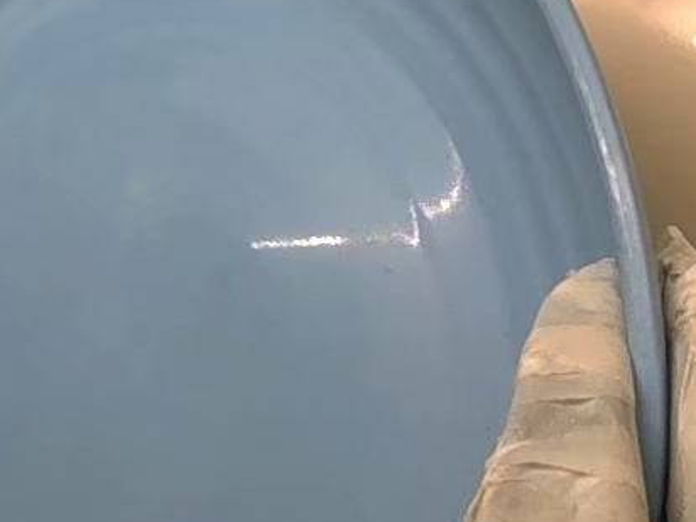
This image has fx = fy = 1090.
Q: how far apart the point at (561, 252) and the dish seen at (114, 377)
[1] 14 cm
[2] 9 cm
[3] 21 cm
A: 2
Q: Using depth, how far is the point at (299, 176) from the point at (364, 347), in cm? Roughly is fine.
A: 3 cm
Q: Which one is less deep in the scene, the point at (406, 468) or the dish seen at (114, 377)?
[1] the point at (406, 468)
[2] the dish seen at (114, 377)
A: 1
Q: Please verify whether the lens is less than 40 cm from the point at (364, 347).
[1] Yes
[2] No
A: 1
